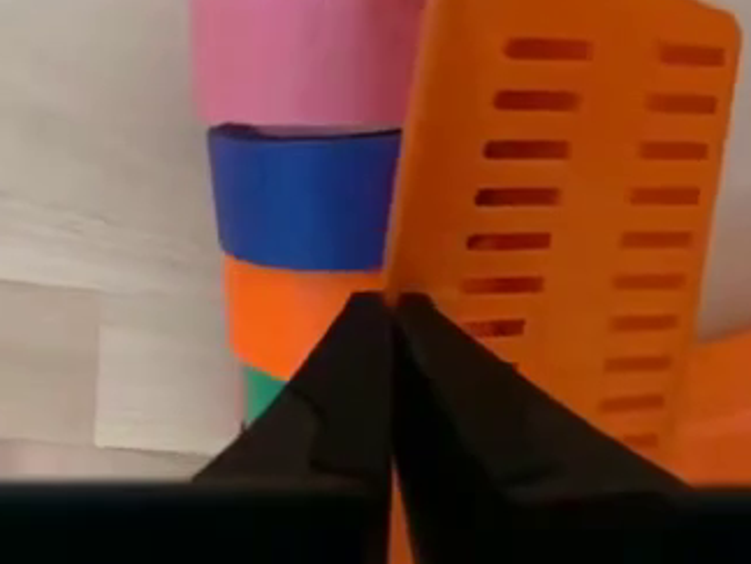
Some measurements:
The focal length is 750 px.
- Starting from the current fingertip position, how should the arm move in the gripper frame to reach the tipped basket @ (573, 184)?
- right: 0.027 meters / up: 0.019 meters / forward: 0.011 meters
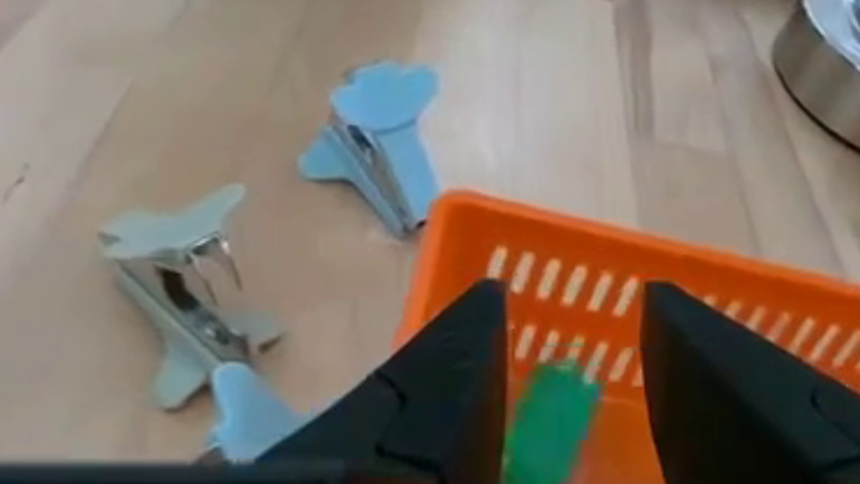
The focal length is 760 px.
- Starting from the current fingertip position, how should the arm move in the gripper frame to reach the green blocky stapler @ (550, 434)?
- left: 0.001 meters / down: 0.068 meters / forward: 0.059 meters
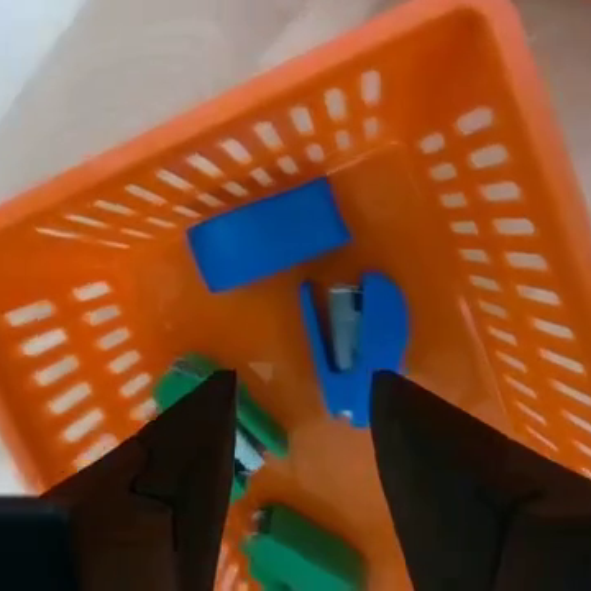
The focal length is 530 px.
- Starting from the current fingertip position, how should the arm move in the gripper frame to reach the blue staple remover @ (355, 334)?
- right: 0.015 meters / up: 0.002 meters / forward: 0.026 meters
